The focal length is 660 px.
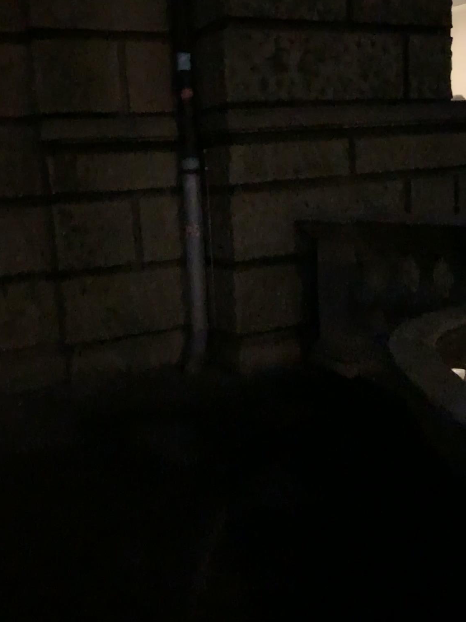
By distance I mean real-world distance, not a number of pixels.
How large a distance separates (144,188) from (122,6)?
1.18 m

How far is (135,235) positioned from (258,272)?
0.90 metres

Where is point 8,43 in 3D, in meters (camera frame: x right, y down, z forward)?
(-1.41, -1.68, 4.09)

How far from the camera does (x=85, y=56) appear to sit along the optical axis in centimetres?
424

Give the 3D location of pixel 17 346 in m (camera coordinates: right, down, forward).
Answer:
(-1.48, 0.24, 4.49)

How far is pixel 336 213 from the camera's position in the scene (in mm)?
4712

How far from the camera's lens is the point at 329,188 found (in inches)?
184

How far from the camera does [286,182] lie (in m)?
4.53

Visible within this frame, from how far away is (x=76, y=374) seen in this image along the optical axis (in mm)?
4584

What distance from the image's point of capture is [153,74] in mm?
4427

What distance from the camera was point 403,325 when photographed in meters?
2.50

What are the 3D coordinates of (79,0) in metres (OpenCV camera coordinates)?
(-0.98, -1.98, 4.16)

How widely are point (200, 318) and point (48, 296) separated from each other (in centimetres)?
109

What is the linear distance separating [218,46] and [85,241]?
154 centimetres

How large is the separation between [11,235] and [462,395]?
11.0 ft

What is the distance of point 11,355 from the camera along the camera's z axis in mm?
4492

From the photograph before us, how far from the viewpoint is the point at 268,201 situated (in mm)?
4500
